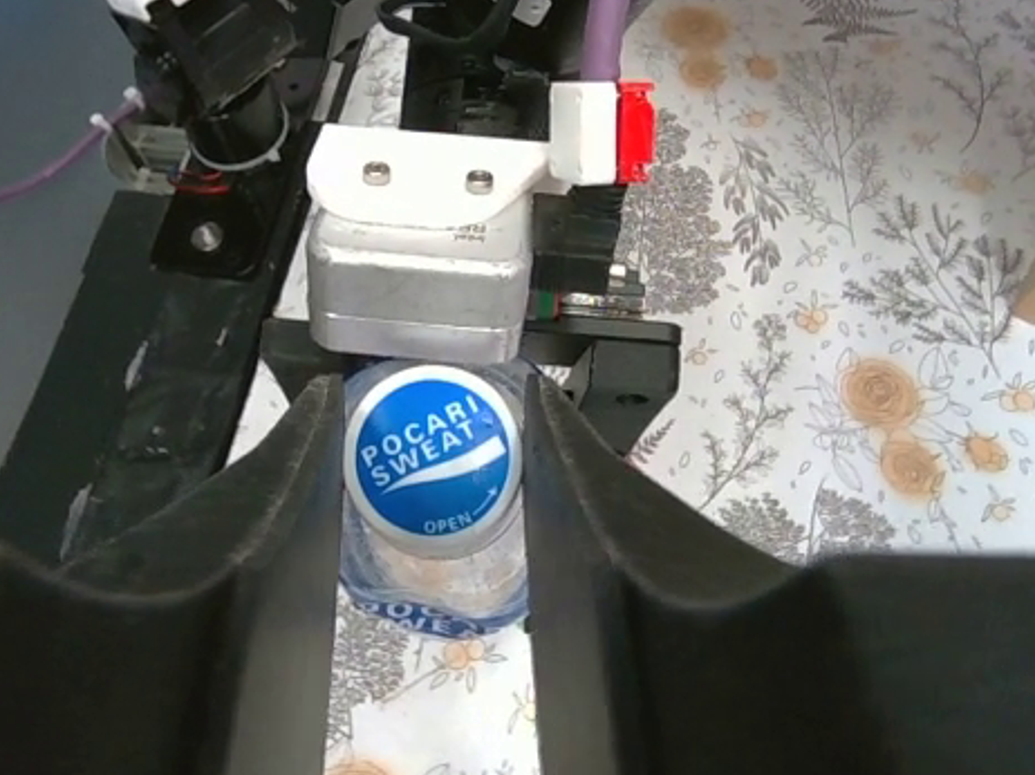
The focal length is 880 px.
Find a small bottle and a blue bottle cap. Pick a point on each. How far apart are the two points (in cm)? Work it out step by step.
Small bottle: pixel (433, 523), depth ≈ 13.5 cm
Blue bottle cap: pixel (433, 433), depth ≈ 13.5 cm
Offset across the image ≈ 1.4 cm
Depth offset = 13.5 - 13.5 = 0.0 cm
Total distance = √(offset across the image² + depth offset²) = √(1.4² + 0.0²) = 1.4 cm
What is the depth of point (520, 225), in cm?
16.6
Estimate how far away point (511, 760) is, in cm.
38.8
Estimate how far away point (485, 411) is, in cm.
13.6
